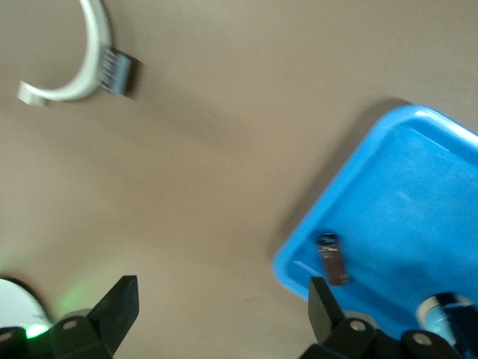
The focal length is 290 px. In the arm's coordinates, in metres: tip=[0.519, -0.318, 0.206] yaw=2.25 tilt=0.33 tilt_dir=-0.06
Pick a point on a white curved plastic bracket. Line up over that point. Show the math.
White curved plastic bracket: at (85, 82)
Going straight down, the gripper lands at: (271, 177)
Offset right in the picture: about -0.229 m
Offset up in the picture: about 0.117 m
Picture right, in the arm's axes = (cos(yaw), sin(yaw)) = (cos(2.25), sin(2.25)) = (-0.628, 0.778)
Picture up, in the arm's axes = (-sin(yaw), cos(yaw)) = (-0.778, -0.628)
Move = offset right * picture right + offset up * picture up = -0.229 * (-0.628, 0.778) + 0.117 * (-0.778, -0.628) = (0.053, -0.252) m
Target = tip + move = (0.519, -0.318) + (0.053, -0.252) = (0.572, -0.570) m
Length of the move = sqrt(0.053^2 + (-0.252)^2) = 0.258 m
Lined up to begin with (within 0.02 m)? 0.258 >= 0.02, so no
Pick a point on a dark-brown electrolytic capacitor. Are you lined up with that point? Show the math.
Dark-brown electrolytic capacitor: at (329, 246)
Going straight down, the gripper lands at: (271, 177)
Offset right in the picture: about 0.075 m
Offset up in the picture: about -0.073 m
Picture right, in the arm's axes = (cos(yaw), sin(yaw)) = (cos(2.25), sin(2.25)) = (-0.628, 0.778)
Picture up, in the arm's axes = (-sin(yaw), cos(yaw)) = (-0.778, -0.628)
Move = offset right * picture right + offset up * picture up = 0.075 * (-0.628, 0.778) + (-0.073) * (-0.778, -0.628) = (0.010, 0.104) m
Target = tip + move = (0.519, -0.318) + (0.010, 0.104) = (0.529, -0.214) m
Length of the move = sqrt(0.010^2 + 0.104^2) = 0.104 m
Lined up (within 0.02 m)? 0.104 >= 0.02, so no
